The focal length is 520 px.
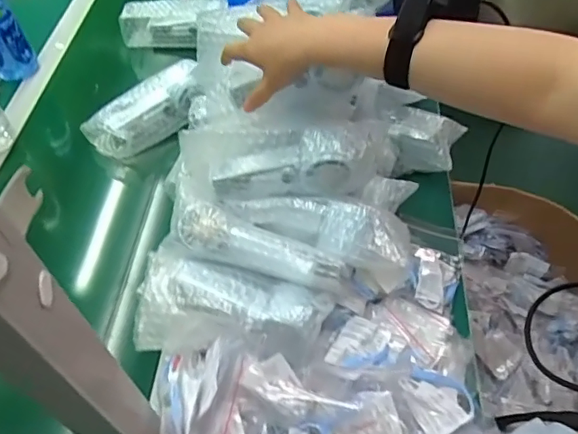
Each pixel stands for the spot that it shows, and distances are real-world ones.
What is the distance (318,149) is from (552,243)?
33.11 inches

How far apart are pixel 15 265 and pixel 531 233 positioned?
1.128m

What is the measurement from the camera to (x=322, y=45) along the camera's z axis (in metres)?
0.454

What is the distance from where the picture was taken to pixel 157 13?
2.881 feet

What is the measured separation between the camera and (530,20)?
7.215ft

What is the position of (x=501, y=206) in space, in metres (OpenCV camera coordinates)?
(0.467, -0.023, 1.155)

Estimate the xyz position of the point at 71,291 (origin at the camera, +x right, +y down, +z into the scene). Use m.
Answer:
(-0.433, 0.148, 1.043)

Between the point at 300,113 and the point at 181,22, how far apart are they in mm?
407

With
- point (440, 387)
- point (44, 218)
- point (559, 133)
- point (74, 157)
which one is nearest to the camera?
point (559, 133)

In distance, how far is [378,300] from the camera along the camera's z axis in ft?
1.915

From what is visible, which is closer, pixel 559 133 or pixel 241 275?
pixel 559 133

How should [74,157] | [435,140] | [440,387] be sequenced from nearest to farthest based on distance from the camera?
[440,387], [435,140], [74,157]

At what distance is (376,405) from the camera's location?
48.4 centimetres

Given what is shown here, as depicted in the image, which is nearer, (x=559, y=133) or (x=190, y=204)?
(x=559, y=133)

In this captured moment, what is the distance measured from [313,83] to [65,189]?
25.69 inches

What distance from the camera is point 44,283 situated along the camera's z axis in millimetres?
266

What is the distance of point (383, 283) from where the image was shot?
1.900 feet

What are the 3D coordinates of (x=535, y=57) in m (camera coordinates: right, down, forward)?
(0.171, -0.111, 0.364)

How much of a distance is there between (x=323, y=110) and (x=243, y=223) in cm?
16.0

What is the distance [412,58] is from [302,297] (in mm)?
247

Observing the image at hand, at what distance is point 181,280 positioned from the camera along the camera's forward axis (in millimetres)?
524

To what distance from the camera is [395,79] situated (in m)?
0.440

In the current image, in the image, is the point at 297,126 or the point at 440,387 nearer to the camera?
the point at 440,387
